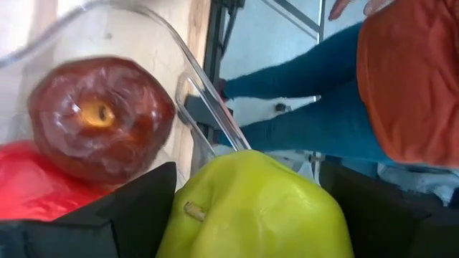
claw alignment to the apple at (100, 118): 7.9 centimeters to the left, then 2.0 centimeters up
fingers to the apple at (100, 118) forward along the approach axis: 2.0 centimeters
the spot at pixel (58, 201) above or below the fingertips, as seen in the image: below
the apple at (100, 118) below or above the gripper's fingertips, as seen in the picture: above
